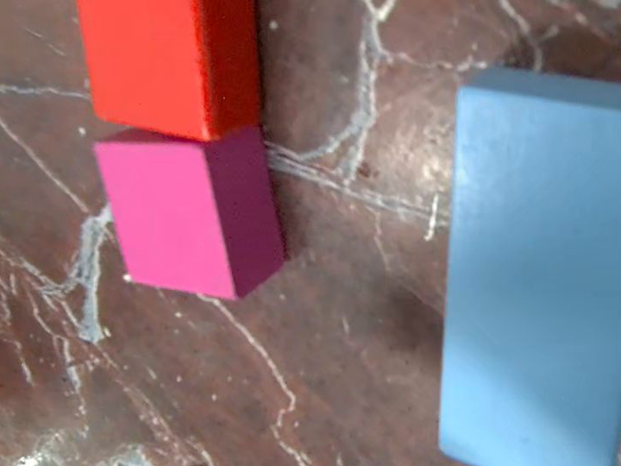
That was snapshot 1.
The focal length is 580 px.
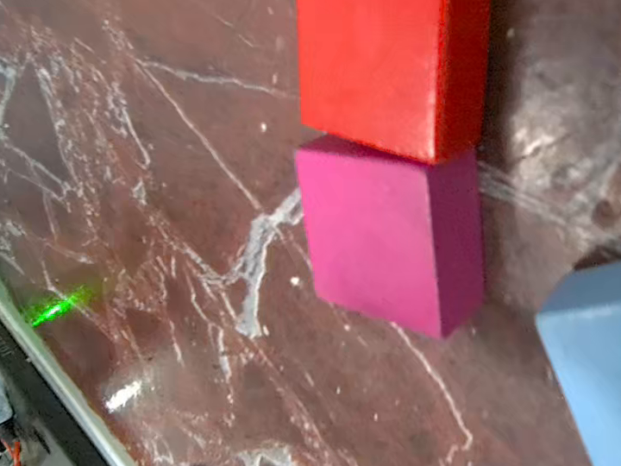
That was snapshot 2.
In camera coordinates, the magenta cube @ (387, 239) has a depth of 99 millimetres.
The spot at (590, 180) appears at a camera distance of 84 millimetres.
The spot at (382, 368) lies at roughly 137 millimetres from the camera.
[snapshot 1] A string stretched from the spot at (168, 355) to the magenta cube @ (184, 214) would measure 61 millimetres.
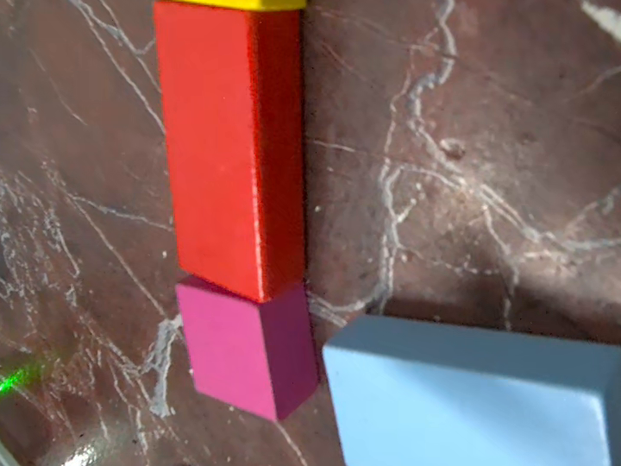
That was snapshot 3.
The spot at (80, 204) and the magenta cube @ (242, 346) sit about 93 millimetres from each other.
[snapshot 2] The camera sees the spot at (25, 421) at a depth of 322 millimetres.
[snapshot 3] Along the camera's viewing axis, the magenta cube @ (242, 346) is 148 millimetres out.
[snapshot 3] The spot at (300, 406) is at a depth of 167 millimetres.
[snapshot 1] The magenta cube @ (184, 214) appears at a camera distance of 118 millimetres.
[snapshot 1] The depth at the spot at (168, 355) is 168 millimetres.
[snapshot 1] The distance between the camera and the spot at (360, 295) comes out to 120 millimetres.
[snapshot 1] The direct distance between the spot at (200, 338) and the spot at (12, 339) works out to 89 millimetres.
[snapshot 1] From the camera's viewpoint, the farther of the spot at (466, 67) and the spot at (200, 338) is the spot at (200, 338).
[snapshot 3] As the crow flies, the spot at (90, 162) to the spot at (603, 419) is 165 millimetres.
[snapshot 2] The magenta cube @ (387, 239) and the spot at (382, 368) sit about 47 millimetres from each other.
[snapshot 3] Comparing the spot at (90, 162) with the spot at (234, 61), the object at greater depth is the spot at (90, 162).
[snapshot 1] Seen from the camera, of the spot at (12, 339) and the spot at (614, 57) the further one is the spot at (12, 339).
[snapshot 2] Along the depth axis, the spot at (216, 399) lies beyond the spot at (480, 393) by 84 millimetres.
